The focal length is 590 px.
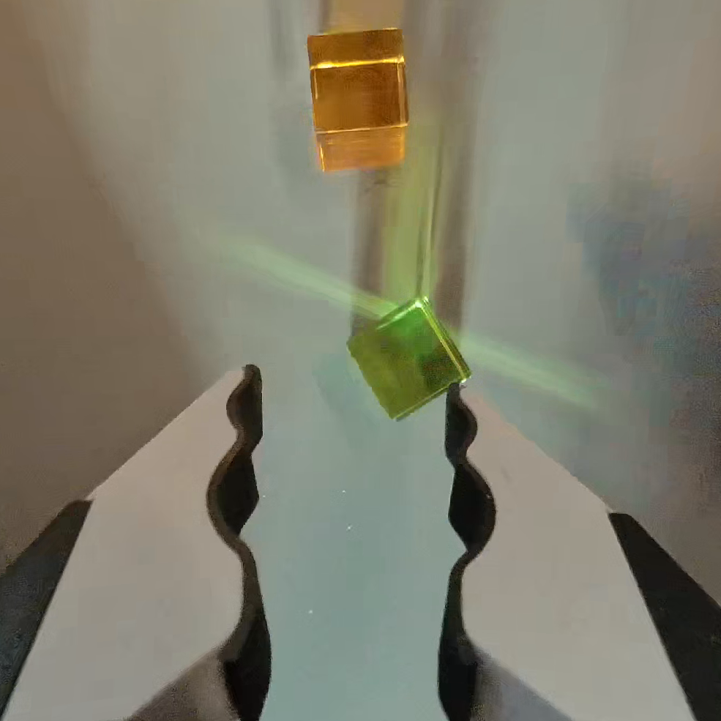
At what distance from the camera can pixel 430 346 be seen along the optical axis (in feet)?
0.526

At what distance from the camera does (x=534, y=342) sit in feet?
0.590

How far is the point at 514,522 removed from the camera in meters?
0.088

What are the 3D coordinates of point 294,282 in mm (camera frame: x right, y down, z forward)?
(-19, -22, 183)

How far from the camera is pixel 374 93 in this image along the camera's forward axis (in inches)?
6.43

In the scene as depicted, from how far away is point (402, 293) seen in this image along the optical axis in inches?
7.17

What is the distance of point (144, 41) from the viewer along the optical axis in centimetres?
19.1

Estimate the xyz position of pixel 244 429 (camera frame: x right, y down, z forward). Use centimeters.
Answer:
(-2.2, 1.4, 11.2)

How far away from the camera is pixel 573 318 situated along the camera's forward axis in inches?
7.10

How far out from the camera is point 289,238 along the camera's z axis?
0.605ft

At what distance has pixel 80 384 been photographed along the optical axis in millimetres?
181
